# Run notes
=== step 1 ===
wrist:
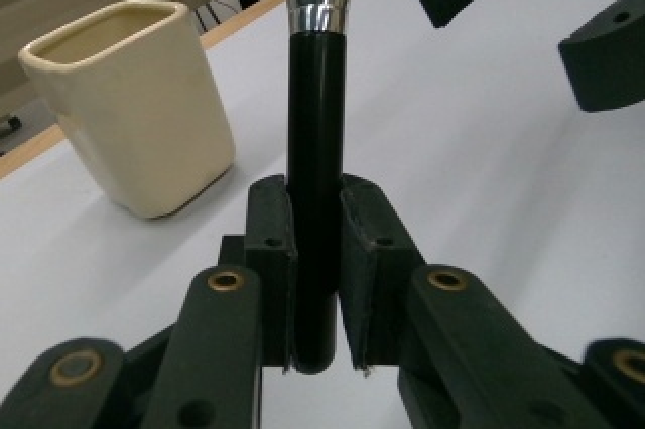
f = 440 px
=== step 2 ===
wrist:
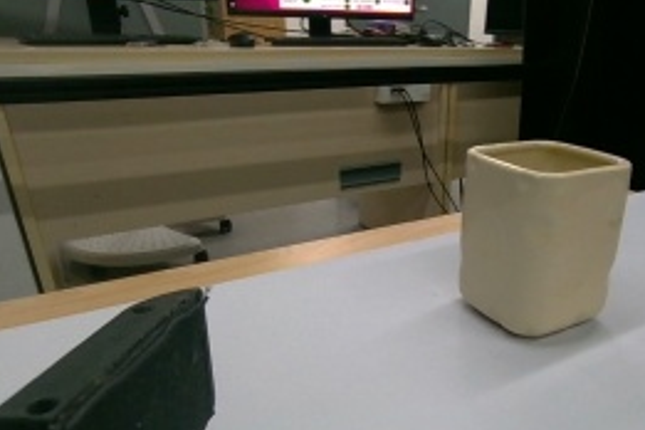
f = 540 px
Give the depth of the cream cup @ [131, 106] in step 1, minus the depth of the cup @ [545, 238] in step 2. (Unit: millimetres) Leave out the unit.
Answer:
-80
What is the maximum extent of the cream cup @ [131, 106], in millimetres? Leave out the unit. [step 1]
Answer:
128
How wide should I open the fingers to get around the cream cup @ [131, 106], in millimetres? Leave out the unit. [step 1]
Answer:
91
